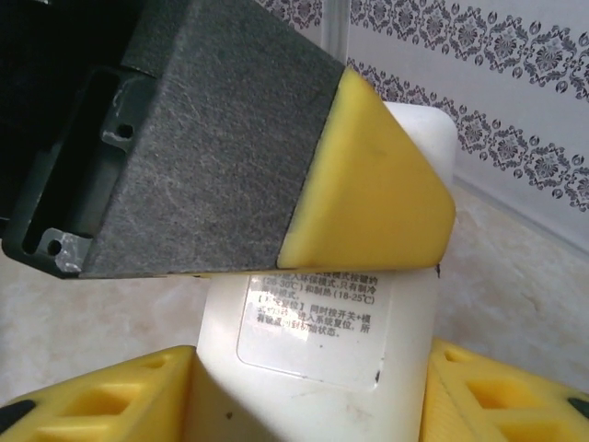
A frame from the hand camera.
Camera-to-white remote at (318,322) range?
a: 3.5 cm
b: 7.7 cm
b

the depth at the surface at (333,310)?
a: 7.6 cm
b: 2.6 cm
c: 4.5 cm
a

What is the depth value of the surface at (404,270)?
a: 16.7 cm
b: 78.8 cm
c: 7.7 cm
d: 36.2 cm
c

